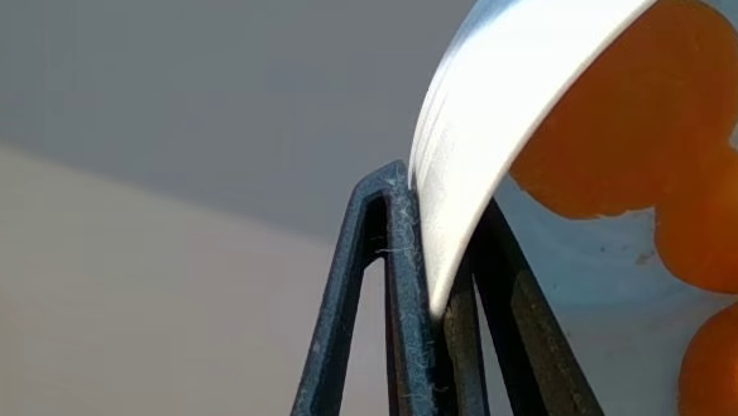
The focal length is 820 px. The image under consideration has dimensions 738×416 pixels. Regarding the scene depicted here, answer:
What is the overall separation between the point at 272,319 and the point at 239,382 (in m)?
0.02

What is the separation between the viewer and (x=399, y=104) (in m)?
0.28

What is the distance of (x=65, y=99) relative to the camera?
7.95 inches

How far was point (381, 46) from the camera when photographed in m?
0.28

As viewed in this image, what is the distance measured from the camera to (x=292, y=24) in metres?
0.25

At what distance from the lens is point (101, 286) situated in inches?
7.97

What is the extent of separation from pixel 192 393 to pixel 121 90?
0.268 feet

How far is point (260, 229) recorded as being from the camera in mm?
237

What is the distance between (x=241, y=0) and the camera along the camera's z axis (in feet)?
0.79

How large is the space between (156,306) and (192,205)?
2.9 cm

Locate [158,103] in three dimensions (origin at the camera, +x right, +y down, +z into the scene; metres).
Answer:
(-0.056, -0.028, 0.219)

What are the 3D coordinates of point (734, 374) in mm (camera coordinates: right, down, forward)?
(70, 32, 158)

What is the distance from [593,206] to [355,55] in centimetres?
13.0

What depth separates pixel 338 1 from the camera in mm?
267

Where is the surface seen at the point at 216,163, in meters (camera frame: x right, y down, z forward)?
(-0.043, -0.012, 0.229)

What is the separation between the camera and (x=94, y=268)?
0.661ft

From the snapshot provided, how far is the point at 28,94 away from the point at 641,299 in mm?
149
